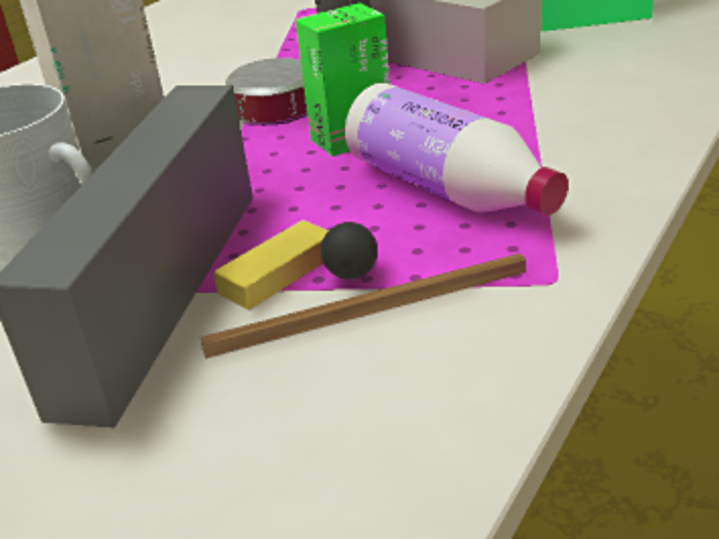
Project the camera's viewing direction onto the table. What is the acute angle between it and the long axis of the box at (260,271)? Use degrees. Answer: 47
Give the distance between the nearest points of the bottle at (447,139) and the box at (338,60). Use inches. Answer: 0.9
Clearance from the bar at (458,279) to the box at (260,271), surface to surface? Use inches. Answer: 1.1
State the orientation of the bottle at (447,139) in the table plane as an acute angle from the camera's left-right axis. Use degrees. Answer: 50
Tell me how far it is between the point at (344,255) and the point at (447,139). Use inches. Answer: 4.9
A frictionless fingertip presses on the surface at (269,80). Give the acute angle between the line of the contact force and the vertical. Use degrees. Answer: 2
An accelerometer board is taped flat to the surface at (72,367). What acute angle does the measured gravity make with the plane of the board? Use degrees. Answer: 0
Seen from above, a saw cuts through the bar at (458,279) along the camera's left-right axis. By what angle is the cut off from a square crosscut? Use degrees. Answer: 75
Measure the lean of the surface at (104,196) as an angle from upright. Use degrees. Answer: 90
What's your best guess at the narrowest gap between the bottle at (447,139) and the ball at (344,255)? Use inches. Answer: 3.0
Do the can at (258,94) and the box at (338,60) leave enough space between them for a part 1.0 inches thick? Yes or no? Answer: Yes.
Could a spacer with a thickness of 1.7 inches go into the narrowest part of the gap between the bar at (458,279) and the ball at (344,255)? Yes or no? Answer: No.
